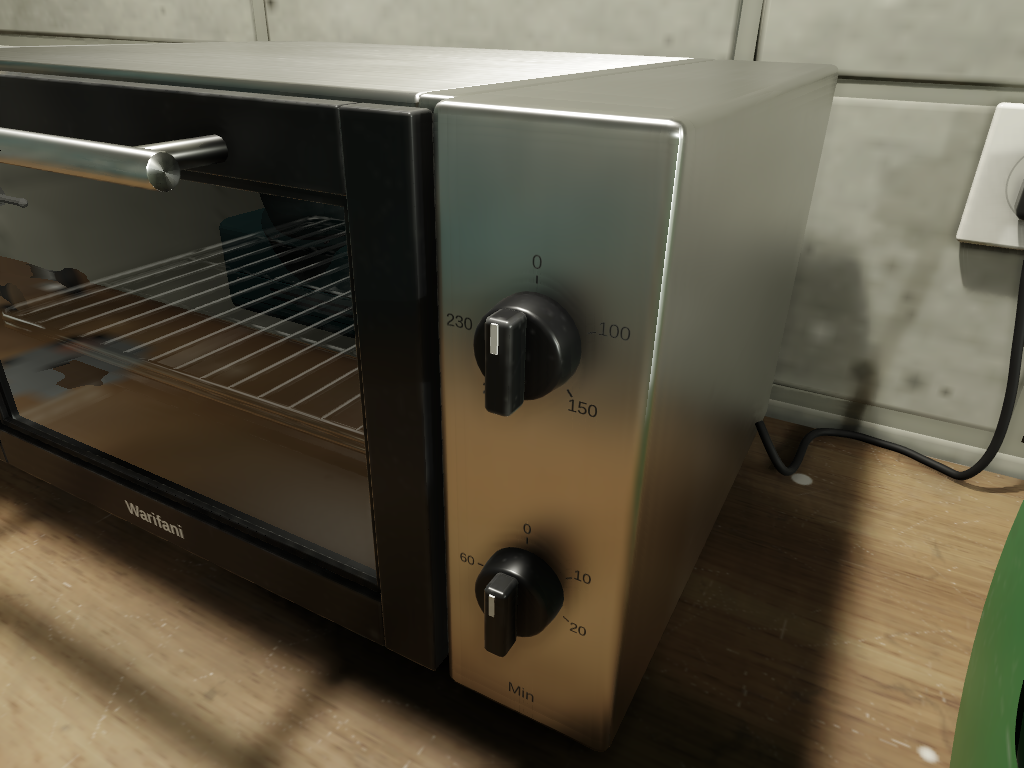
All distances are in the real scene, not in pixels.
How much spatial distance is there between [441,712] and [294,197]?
0.759ft

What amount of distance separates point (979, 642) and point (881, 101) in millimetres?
345

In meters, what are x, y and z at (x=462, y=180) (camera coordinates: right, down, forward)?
(-0.015, -0.060, 0.210)

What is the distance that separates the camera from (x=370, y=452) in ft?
0.907

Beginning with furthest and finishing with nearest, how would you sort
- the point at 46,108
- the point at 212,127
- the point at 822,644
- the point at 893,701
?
the point at 822,644
the point at 893,701
the point at 46,108
the point at 212,127

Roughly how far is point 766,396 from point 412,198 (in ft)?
1.191

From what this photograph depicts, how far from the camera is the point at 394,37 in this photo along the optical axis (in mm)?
604

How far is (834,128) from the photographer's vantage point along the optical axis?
47.4cm

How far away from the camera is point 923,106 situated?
0.446 meters

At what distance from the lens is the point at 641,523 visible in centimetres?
23.8

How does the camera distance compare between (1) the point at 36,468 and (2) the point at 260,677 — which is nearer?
(2) the point at 260,677

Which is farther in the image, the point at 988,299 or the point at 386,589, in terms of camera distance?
the point at 988,299

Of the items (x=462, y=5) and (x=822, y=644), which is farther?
(x=462, y=5)

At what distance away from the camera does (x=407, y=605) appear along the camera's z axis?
30.5 cm

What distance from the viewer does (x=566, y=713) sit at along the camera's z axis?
0.935 ft

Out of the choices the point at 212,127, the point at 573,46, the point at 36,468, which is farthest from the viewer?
the point at 573,46

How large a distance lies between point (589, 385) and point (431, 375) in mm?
63

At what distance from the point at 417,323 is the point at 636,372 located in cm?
7.7

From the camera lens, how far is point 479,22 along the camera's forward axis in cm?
56.3

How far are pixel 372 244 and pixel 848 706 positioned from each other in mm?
297

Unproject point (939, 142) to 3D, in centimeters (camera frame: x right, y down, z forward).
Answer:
(27.1, -15.3, 44.9)

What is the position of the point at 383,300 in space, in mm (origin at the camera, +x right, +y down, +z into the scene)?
(-44, -28, 242)

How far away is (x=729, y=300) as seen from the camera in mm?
285
